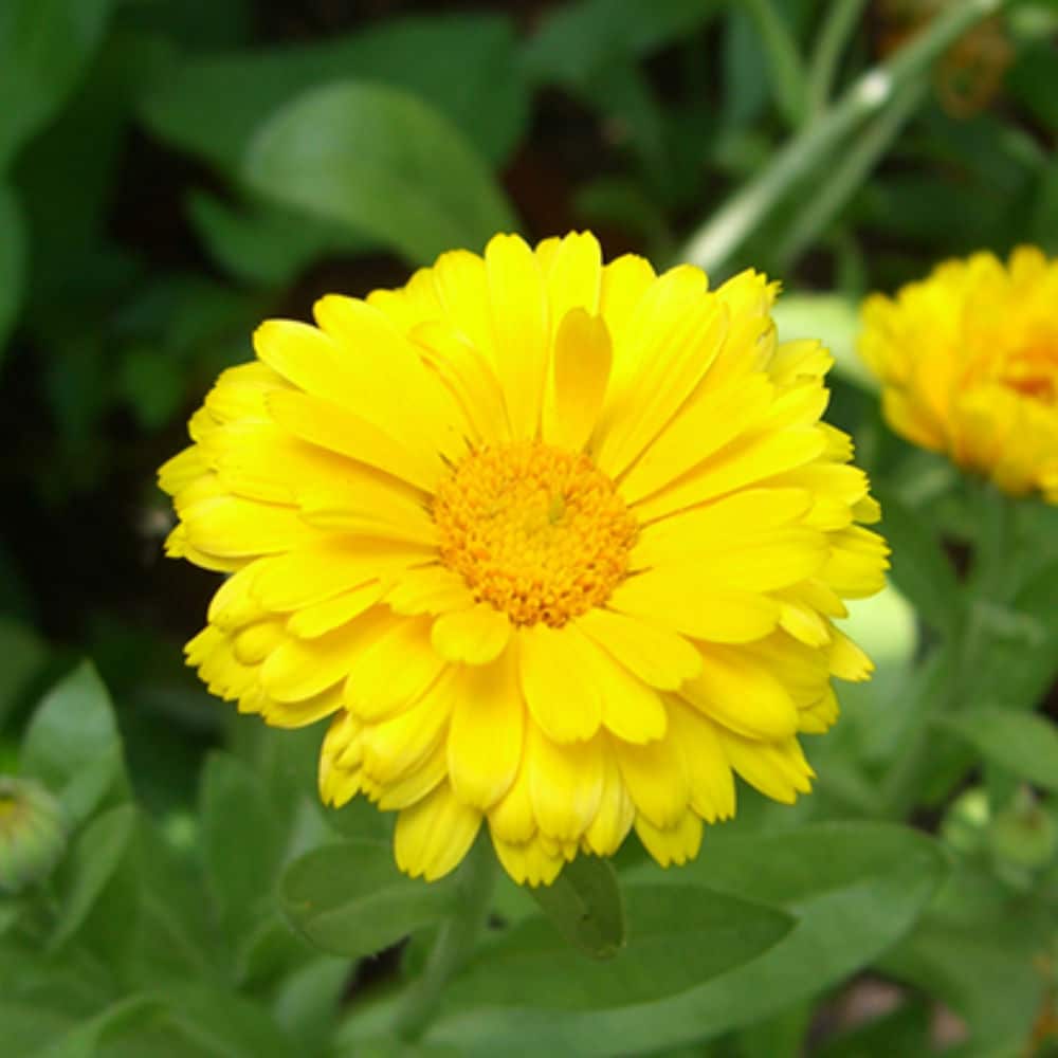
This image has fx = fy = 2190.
The span of the plant stalk at pixel [451, 941] from edge to edge is 3 mm.
To grasp the yellow petal at pixel [518, 328], the gripper must open about 5 mm.
